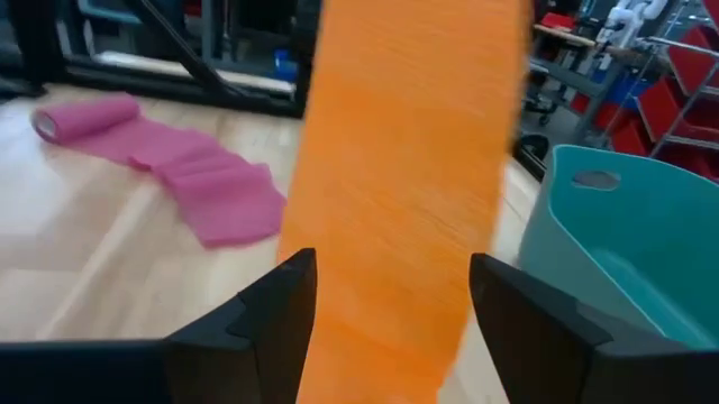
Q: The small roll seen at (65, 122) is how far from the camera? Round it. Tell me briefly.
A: I'd estimate 0.37m.
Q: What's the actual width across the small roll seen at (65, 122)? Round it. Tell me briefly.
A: I'd say 0.04m.
